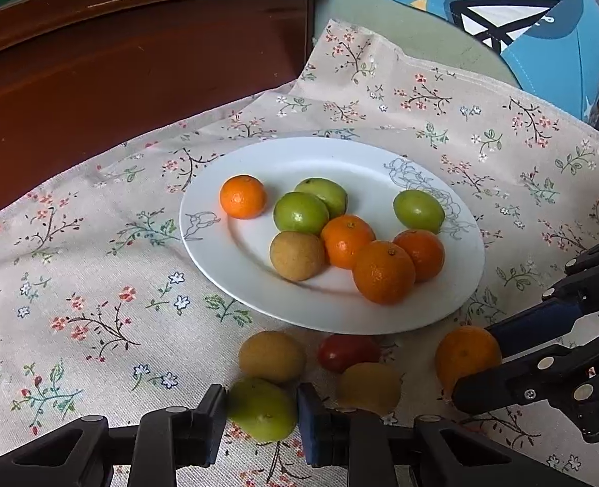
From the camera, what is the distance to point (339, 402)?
0.155 meters

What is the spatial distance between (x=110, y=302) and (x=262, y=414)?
11.7cm

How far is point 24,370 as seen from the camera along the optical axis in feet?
0.522

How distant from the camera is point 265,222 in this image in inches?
9.82

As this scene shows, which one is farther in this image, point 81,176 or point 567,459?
point 81,176

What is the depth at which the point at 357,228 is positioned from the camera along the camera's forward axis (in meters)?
0.217

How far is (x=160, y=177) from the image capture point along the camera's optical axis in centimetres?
28.6

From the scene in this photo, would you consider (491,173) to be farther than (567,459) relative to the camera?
Yes

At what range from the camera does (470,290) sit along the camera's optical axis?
20.9 cm

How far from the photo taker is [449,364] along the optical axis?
16.2 centimetres

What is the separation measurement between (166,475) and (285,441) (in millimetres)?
95

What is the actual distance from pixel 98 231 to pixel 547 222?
358mm

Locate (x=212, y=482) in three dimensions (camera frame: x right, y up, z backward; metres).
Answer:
(-0.035, -0.098, -0.134)

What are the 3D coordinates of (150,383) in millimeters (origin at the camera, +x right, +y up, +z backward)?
(-70, -65, -163)

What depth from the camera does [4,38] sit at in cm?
17.2

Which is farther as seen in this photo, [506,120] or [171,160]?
[506,120]

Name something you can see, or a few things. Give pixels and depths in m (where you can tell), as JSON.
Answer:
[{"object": "green fruit", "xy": [264, 418], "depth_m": 0.138}, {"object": "blue cushion", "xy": [523, 0]}, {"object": "white plate", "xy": [315, 161], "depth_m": 0.313}, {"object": "dark wooden board", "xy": [82, 97], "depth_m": 0.258}, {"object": "orange", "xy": [464, 353], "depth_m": 0.158}, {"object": "small red fruit", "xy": [347, 351], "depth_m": 0.171}]

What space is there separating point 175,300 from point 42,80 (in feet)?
0.653
